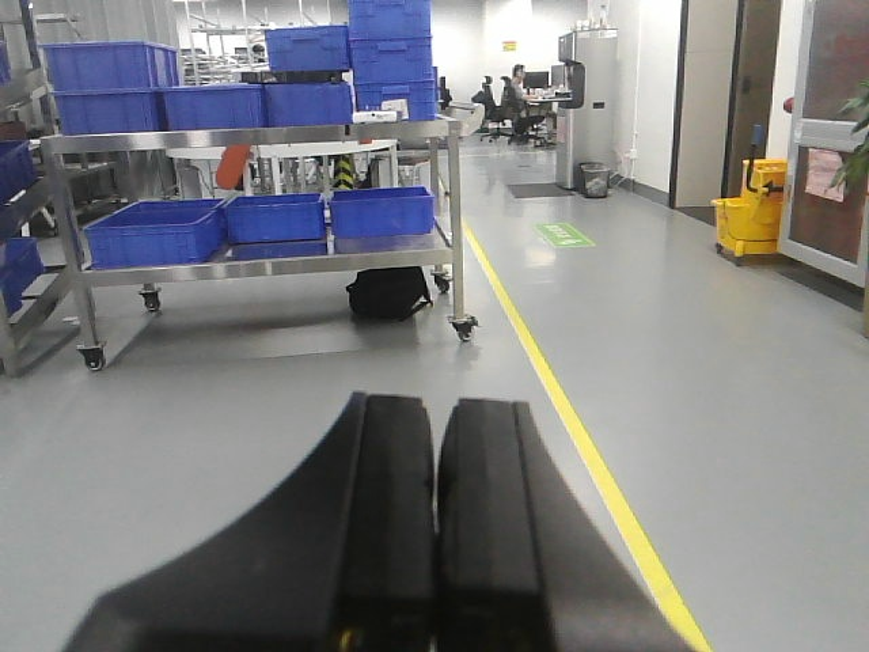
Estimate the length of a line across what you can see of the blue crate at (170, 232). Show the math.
True span: about 49.3 cm
Endpoints: (87, 237), (224, 229)
Span in the image = sqrt((224 - 87)^2 + (237 - 229)^2) = 137 px
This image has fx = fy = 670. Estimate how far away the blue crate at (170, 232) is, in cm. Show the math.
Depth = focal length * true span / span in the image = 670 * 49.3 / 137 = 241.1 cm
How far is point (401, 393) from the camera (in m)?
2.185
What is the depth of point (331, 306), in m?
3.058
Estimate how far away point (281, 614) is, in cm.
6.1
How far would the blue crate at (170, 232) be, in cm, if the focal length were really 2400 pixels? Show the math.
Depth = focal length * true span / span in the image = 2400 * 49.3 / 137 = 863.6 cm
